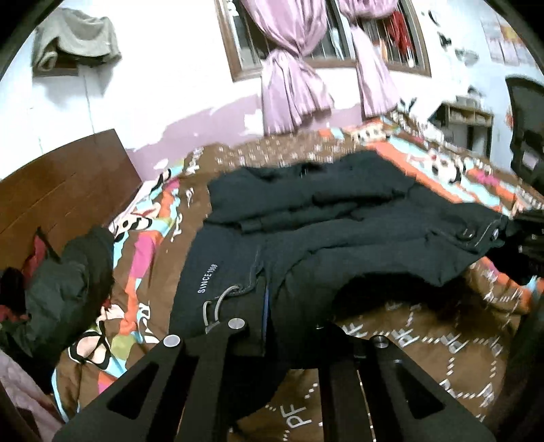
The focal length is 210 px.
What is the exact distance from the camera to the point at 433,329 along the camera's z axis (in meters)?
0.183

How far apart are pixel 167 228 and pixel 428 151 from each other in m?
1.209

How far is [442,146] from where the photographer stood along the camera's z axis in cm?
85.7

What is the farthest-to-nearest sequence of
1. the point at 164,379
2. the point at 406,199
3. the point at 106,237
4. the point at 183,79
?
the point at 183,79 > the point at 106,237 > the point at 406,199 > the point at 164,379

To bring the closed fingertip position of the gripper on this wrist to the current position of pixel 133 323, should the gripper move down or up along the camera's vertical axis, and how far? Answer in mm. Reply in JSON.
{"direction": "down", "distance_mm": 165}

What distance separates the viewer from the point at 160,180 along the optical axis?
3.364ft

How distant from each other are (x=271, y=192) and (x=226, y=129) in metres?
1.075

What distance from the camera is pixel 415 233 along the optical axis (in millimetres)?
283

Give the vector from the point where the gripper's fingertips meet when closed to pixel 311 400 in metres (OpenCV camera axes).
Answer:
(0.040, 0.143, 0.030)

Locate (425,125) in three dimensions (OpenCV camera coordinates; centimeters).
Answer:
(105.6, -72.1, 102.9)

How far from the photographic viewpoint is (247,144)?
117.3 cm

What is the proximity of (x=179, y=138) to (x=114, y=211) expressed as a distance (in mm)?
656

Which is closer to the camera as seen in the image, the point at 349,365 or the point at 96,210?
the point at 349,365

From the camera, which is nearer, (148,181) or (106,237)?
(106,237)

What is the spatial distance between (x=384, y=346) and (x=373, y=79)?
5.494 ft

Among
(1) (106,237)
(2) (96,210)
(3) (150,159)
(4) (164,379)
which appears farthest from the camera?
(3) (150,159)

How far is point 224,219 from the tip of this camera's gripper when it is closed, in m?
0.289

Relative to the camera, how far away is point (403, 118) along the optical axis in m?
1.085

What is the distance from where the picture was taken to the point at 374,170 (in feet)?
1.591

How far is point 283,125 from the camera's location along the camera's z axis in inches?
48.78

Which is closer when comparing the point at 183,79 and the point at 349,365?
the point at 349,365

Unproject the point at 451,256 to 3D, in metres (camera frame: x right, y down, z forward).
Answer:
(0.248, 0.038, 0.210)

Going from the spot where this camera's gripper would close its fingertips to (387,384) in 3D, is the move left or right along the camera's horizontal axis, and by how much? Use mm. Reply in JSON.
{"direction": "right", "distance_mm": 36}

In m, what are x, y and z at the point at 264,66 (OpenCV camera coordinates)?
(-0.063, -1.050, 1.036)

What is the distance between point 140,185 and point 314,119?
51.73 inches

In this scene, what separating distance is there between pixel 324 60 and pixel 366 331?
5.141ft

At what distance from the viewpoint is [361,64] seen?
1041 mm
